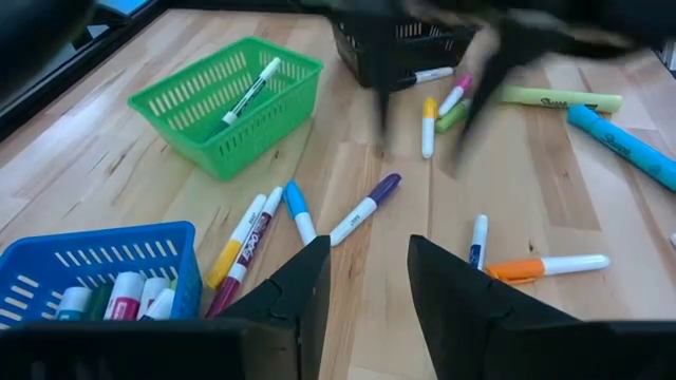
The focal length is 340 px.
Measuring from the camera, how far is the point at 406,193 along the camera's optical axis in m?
0.296

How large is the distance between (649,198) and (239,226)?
338mm

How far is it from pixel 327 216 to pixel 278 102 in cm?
11.2

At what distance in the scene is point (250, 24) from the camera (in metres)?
0.530

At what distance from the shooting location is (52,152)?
0.348 m

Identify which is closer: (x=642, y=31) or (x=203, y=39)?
(x=642, y=31)

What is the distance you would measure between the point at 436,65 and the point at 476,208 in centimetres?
20.5

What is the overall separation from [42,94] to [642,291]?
61.4 cm

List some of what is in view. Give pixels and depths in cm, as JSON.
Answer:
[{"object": "blue basket", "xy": [100, 269], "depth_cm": 22.6}, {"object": "green basket", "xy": [227, 100], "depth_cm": 37.8}]

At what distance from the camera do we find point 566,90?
1.263 ft

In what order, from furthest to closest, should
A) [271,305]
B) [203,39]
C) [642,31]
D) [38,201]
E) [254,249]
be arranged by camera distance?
[203,39] > [38,201] > [254,249] > [642,31] > [271,305]

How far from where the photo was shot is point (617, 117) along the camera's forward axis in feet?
1.153

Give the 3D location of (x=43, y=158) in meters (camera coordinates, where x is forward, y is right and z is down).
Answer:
(0.343, -0.300, -0.035)

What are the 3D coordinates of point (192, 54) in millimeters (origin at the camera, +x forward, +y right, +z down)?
(475, -206, -195)

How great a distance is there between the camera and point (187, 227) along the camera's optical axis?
21.0 cm

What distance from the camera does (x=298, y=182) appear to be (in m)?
0.310

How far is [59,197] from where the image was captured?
30.8 cm

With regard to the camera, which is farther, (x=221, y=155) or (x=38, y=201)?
(x=38, y=201)
